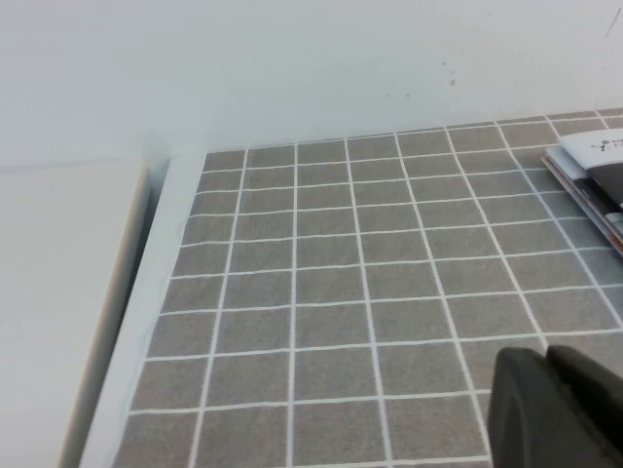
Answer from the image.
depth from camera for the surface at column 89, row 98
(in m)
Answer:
0.572
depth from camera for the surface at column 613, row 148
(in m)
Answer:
0.504
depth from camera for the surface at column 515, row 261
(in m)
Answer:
0.431
